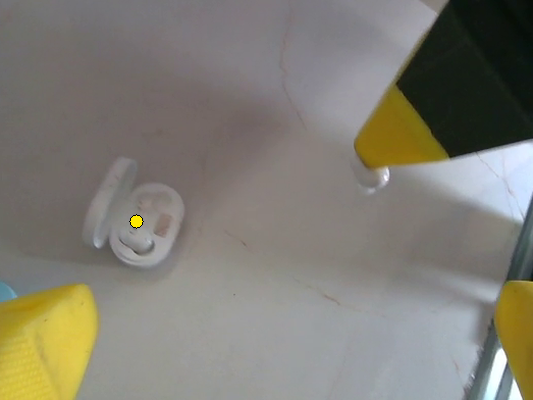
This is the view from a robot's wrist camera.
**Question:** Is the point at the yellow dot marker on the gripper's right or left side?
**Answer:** Left for the point at the yellow dot marker.

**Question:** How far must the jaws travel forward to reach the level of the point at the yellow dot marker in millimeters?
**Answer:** Something like 150 millimetres.

